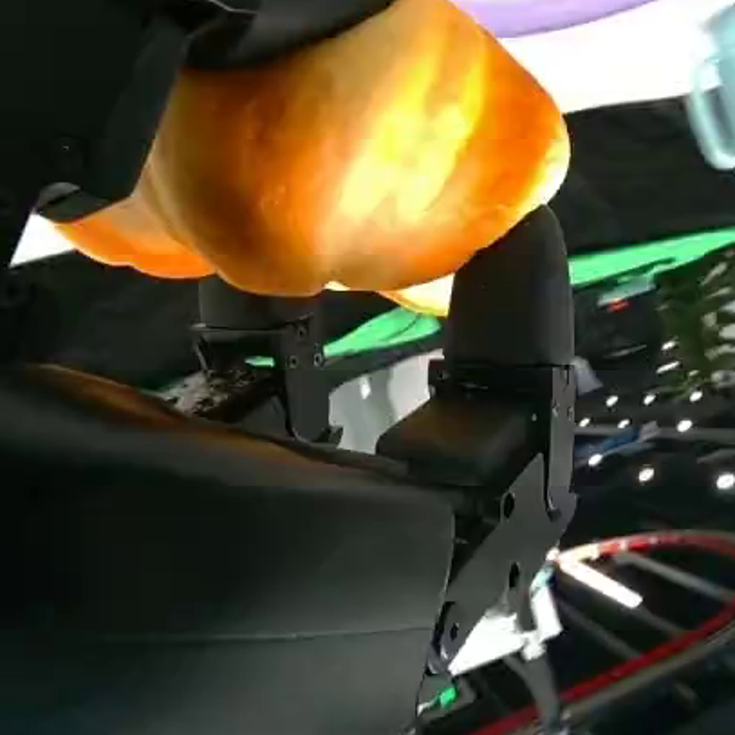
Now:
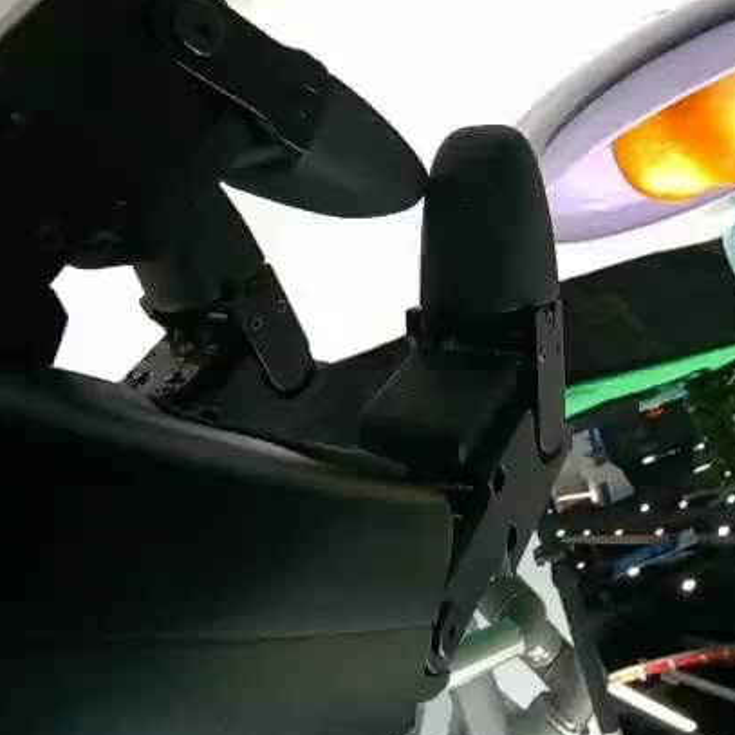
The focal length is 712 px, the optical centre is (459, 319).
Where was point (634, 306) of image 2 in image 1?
[595, 181]
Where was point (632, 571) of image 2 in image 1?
[595, 459]
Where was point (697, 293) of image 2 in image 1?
[666, 172]
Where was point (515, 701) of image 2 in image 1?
hidden
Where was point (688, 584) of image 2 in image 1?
[647, 473]
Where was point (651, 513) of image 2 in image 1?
[616, 406]
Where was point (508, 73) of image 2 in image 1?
out of view
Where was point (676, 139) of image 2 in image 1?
out of view
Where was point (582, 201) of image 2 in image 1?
out of view
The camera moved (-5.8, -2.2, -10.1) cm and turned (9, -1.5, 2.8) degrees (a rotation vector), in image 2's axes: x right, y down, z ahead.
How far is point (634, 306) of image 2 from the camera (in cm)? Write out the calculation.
In image 1: (595, 181)
Lens distortion: small
Without the rotation = (595, 181) rotated by (-9, 1.5, -2.8) degrees = (608, 287)
Shift in x = 608 - 634 = -26 px
Pixels from centre = 608 - 459 = 149 px
Depth = (focal length * move right - pixels from centre * move ahead) / shift = (712 * (-5.8) - 149 * (-10.1)) / (-26) = (-4129.6 - (-1504.9)) / (-26) = -2624.7 / (-26) = 100.9 cm
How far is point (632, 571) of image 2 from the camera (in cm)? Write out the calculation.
In image 1: (595, 459)
Lens distortion: small
Without the rotation = (595, 459) rotated by (-9, 1.5, -2.8) degrees = (631, 573)
Shift in y = 573 - 571 = 2 px, too small to triangulate
Depth by eye ≈ 535.2 cm
